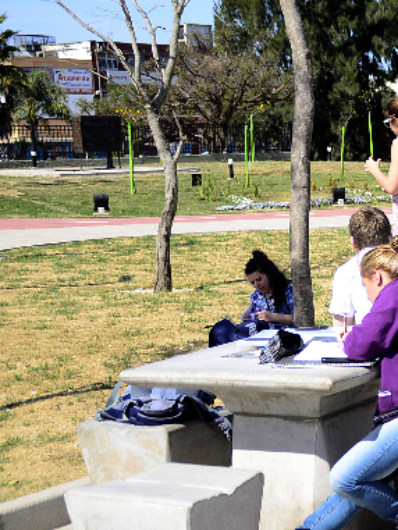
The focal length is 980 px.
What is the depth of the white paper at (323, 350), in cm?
462.1
